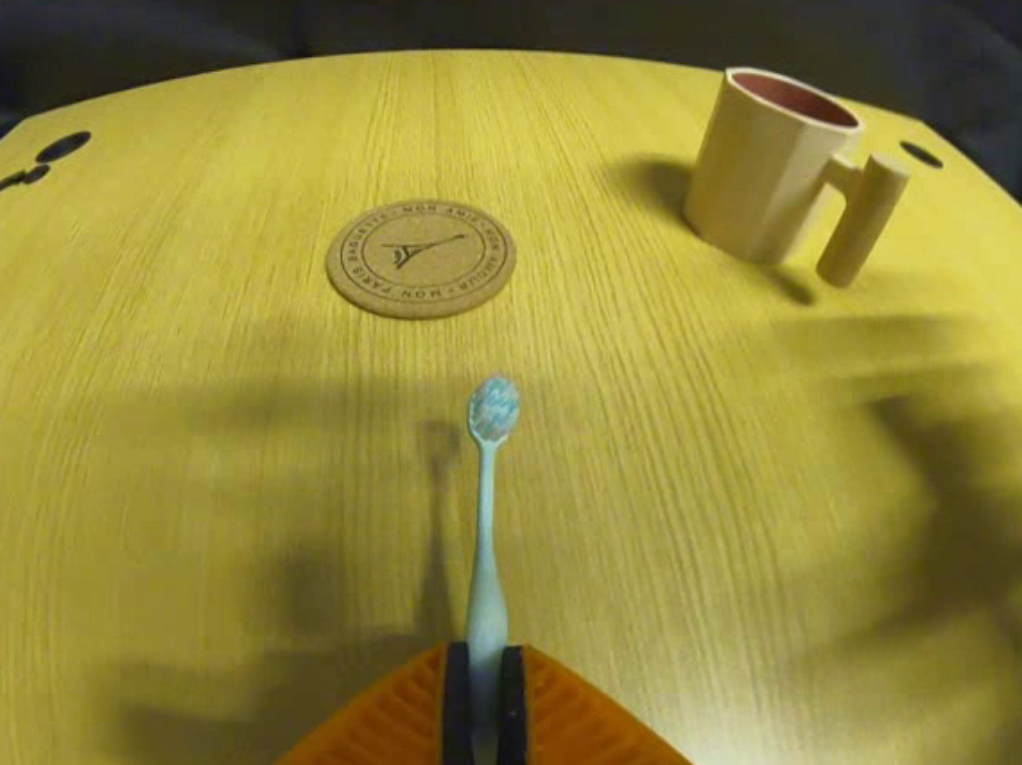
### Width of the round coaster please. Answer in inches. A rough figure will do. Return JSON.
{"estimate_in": 3}

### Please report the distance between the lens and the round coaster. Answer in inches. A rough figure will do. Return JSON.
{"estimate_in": 10}

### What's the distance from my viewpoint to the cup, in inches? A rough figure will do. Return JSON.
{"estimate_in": 8}

